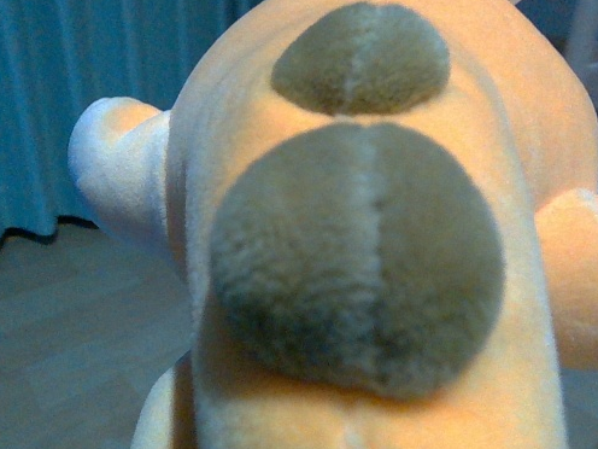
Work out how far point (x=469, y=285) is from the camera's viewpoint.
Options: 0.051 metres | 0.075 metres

0.075 metres

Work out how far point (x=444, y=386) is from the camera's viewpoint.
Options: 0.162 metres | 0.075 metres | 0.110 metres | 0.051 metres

0.075 metres

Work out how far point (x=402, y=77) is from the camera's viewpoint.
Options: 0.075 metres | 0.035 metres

0.075 metres

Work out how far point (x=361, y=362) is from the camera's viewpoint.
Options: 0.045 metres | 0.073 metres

0.073 metres

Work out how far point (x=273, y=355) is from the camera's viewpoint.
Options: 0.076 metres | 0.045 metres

0.076 metres

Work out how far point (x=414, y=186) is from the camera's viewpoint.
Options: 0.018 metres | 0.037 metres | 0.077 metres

0.077 metres

